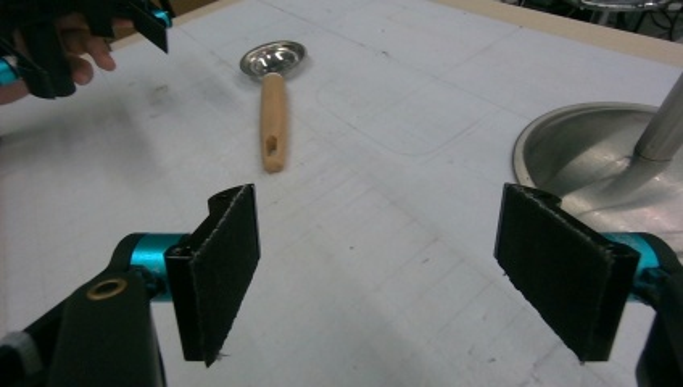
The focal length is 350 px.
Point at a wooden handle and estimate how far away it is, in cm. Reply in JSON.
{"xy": [274, 97], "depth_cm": 31.4}
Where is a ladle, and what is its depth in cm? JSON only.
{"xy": [276, 57], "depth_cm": 38.3}
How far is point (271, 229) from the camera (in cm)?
23.5
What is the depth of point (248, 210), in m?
0.10
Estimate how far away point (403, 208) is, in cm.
23.0
